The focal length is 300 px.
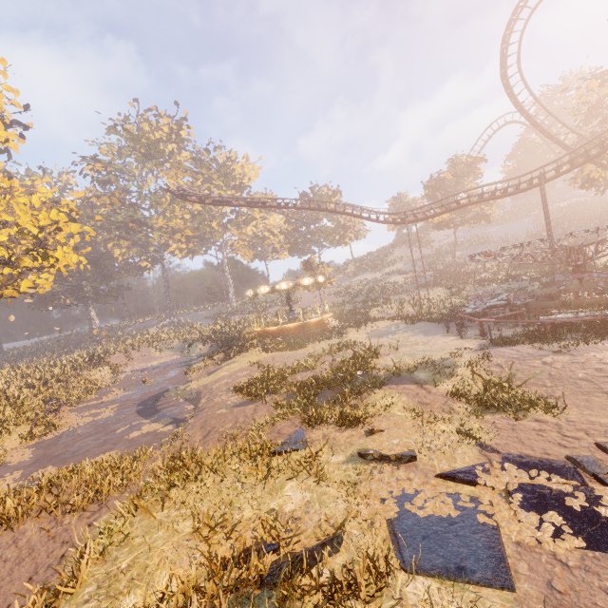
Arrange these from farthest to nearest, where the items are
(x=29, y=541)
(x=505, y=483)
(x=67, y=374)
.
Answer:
(x=67, y=374)
(x=29, y=541)
(x=505, y=483)

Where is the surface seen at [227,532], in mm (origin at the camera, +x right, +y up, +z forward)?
(-1217, -3635, 4836)

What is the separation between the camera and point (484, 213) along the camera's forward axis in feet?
139

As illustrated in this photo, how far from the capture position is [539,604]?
3.44 m

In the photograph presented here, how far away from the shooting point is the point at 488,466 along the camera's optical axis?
573cm

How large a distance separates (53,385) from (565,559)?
29.3m

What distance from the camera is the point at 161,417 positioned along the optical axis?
538 inches

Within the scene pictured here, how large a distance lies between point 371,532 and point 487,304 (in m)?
18.1

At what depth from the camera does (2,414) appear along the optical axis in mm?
15539

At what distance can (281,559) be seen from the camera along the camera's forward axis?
4277 millimetres

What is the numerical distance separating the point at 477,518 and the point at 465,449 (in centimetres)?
180

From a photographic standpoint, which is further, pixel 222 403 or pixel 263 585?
pixel 222 403

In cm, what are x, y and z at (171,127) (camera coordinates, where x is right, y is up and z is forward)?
(-2601, 3458, 5966)

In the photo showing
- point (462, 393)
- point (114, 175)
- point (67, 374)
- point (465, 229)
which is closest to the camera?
point (462, 393)

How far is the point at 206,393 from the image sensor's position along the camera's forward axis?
48.0 ft

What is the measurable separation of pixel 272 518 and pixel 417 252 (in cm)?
6706

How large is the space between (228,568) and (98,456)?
30.3ft

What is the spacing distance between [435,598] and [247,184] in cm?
6476

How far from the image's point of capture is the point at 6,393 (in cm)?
1883

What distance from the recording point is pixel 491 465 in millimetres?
5883

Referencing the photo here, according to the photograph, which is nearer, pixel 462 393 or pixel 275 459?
pixel 275 459

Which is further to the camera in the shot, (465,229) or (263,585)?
(465,229)

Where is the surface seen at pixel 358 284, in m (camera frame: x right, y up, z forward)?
(9.65, 3.44, 53.72)
